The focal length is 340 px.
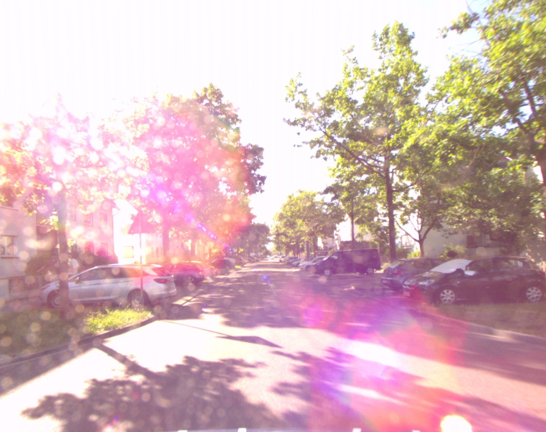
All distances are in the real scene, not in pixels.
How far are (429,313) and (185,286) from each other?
45.8ft

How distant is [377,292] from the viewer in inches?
603

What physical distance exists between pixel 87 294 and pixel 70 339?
4.14 m

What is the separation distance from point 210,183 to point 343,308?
51.9 feet

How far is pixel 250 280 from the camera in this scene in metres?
23.2

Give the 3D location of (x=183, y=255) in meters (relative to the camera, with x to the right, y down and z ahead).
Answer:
(-13.25, 5.74, 48.19)

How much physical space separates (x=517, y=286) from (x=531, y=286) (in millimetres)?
382

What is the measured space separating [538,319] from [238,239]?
55233 millimetres

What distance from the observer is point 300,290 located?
16.2 metres

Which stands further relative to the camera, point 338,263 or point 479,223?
point 338,263

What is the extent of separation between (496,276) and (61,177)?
12.6 m

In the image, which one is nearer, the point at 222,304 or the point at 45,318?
the point at 45,318

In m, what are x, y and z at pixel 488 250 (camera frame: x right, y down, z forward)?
(16.55, 2.86, 27.97)

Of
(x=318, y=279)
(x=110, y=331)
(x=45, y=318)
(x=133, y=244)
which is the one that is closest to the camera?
(x=110, y=331)

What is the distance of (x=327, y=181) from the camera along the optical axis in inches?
922

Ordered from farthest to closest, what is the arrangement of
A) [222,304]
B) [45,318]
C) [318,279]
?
[318,279] → [222,304] → [45,318]

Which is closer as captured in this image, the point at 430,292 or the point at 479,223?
the point at 430,292

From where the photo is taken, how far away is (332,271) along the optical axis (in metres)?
25.3

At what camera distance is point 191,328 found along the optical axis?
26.2 ft

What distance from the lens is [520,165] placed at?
8217 mm

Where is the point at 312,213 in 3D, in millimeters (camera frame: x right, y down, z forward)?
(4448, -131, 41374)

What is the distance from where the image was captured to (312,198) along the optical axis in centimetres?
3944

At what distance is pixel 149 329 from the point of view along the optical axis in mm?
7953
